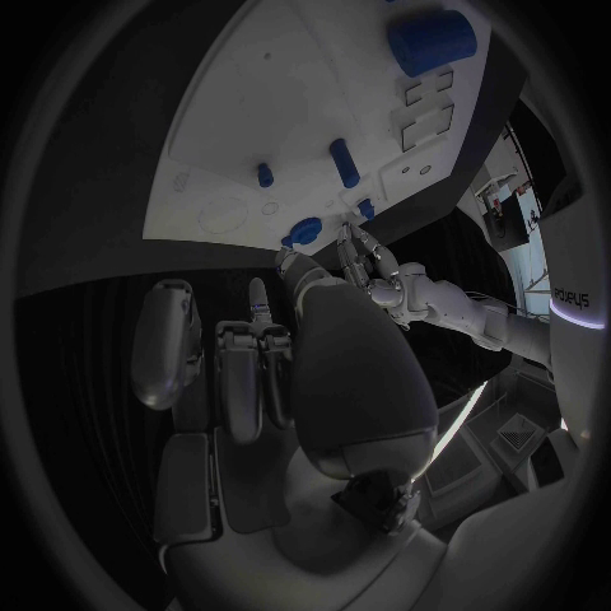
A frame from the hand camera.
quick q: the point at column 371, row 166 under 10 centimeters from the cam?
No
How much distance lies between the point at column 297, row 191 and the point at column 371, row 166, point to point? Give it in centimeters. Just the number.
10.8
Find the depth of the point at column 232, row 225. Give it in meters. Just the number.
0.213
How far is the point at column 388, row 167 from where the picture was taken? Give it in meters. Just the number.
0.195
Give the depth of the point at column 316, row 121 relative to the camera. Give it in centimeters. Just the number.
10.5
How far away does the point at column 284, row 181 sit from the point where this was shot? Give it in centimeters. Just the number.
15.8
